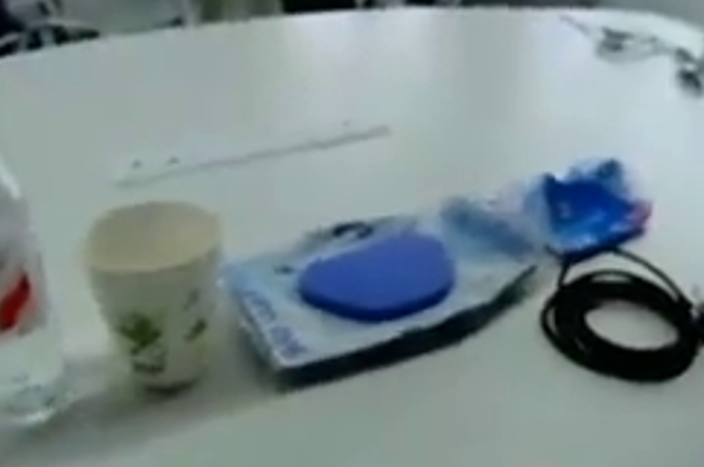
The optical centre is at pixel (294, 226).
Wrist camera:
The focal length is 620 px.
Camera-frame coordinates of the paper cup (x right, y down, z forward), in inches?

(-3.3, 1.1, 11.0)

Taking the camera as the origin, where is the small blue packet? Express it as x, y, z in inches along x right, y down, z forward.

(8.6, -1.0, 19.7)

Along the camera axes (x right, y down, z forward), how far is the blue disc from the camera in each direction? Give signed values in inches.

(1.1, 1.2, 15.3)

